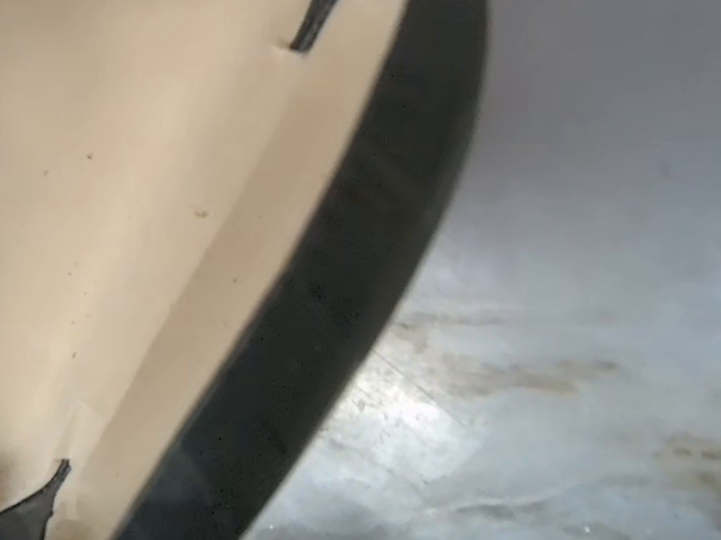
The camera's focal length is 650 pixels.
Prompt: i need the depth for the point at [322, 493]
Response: Roughly 15.5 centimeters.

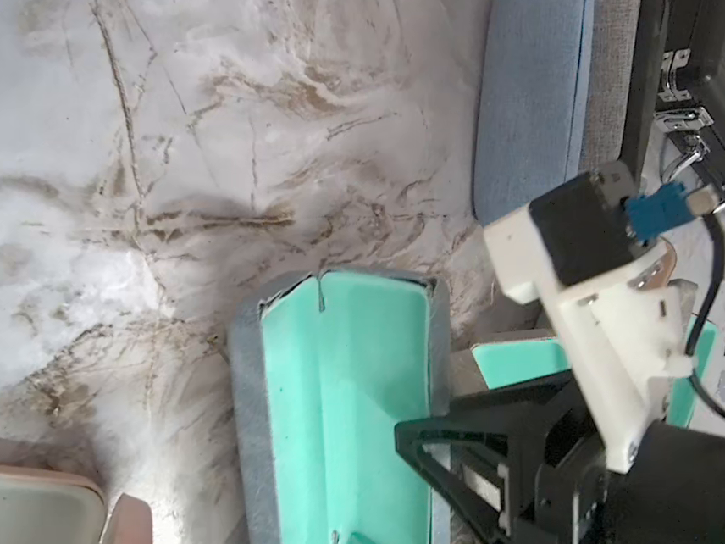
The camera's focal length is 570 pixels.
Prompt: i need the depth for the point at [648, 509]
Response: Roughly 19.1 centimeters.

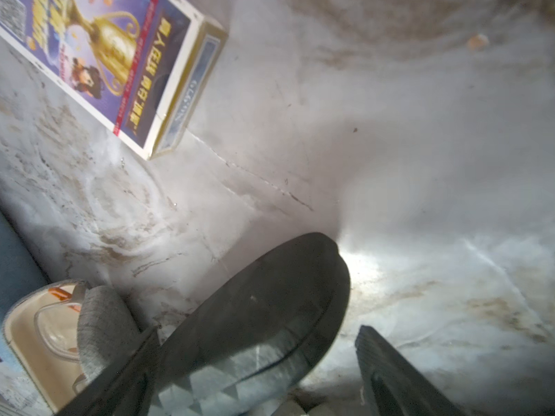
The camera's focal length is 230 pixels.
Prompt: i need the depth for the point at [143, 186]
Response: Roughly 13.1 centimeters.

